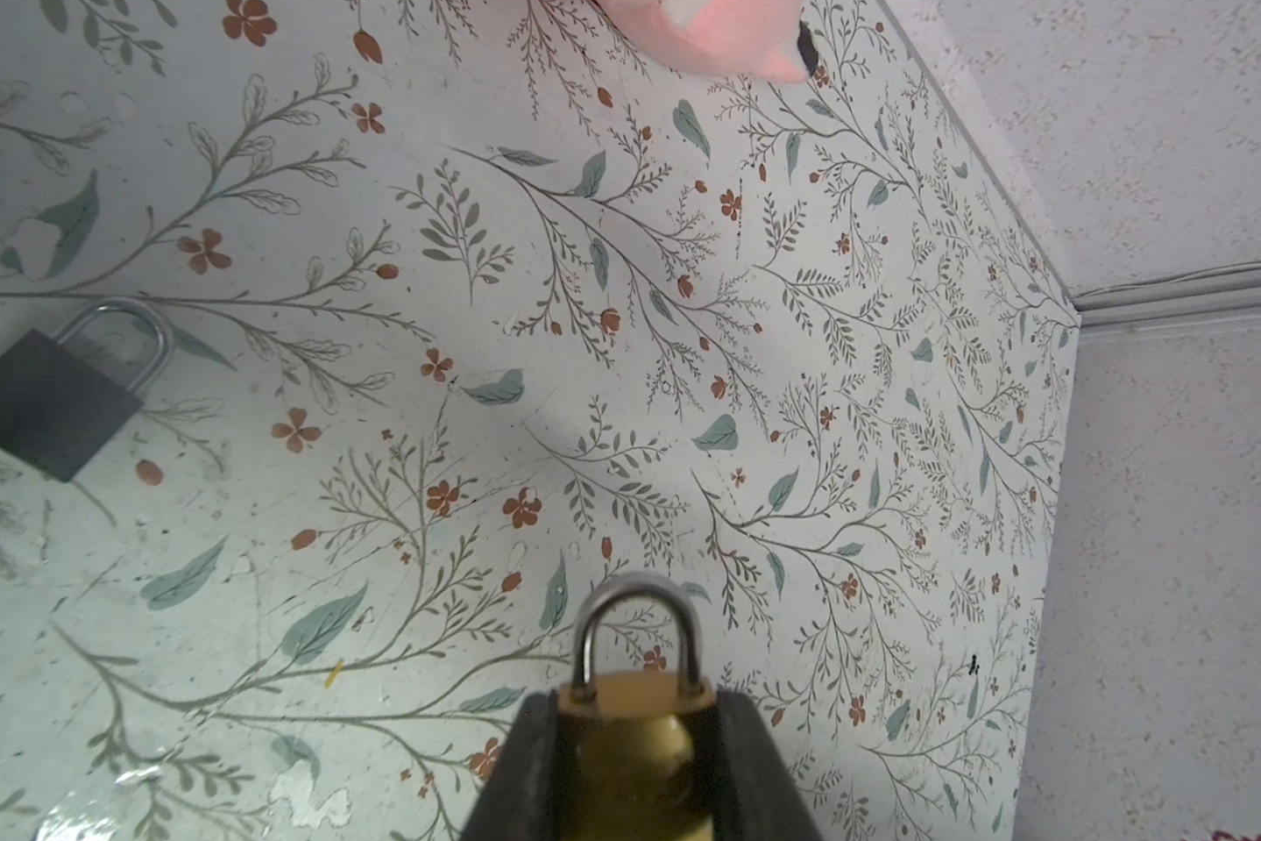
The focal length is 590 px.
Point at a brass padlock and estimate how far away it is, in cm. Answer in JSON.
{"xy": [636, 721], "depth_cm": 8.1}
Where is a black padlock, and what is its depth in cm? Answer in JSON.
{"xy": [40, 403], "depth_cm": 16.5}
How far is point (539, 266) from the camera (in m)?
0.27
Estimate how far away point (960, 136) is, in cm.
52.3
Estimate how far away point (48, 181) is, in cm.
17.6
